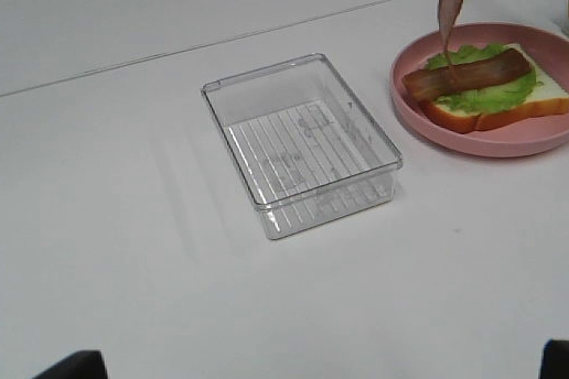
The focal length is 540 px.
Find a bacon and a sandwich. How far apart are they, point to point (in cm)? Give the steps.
Bacon: pixel (425, 85), depth ≈ 55.0 cm
Sandwich: pixel (493, 87), depth ≈ 54.8 cm
Difference in the image plane ≈ 6.8 cm
Depth difference = 55.0 − 54.8 = 0.2 cm
Straight-line distance = √(difference in the image plane² + depth difference²) = √(6.8² + 0.2²) = 6.8 cm
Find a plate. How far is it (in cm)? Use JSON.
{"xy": [529, 137], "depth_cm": 53.5}
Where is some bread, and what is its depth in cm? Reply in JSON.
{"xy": [547, 99], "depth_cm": 53.9}
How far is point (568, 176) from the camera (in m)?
0.50
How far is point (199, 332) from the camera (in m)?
0.42
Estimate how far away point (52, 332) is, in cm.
42.3
